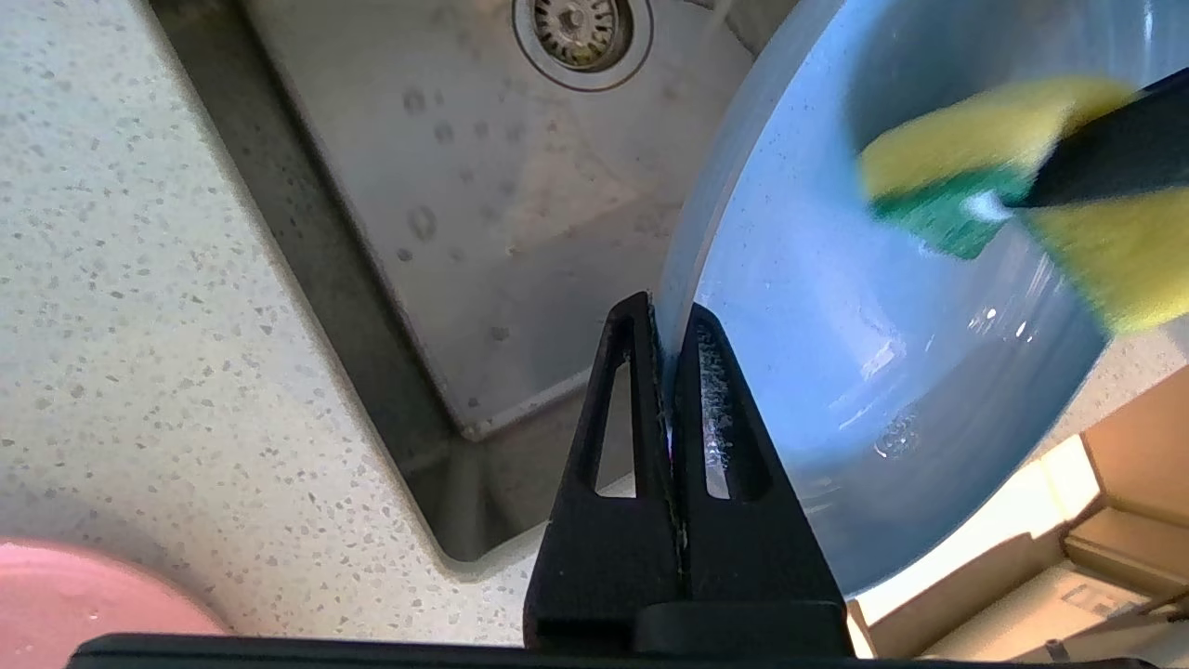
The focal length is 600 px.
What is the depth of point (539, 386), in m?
0.487
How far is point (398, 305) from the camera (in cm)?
46.1
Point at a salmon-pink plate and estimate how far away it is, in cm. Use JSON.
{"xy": [76, 596], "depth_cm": 22.8}
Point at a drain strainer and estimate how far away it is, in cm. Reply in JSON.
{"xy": [583, 38], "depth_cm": 50.3}
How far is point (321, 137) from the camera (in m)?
0.445
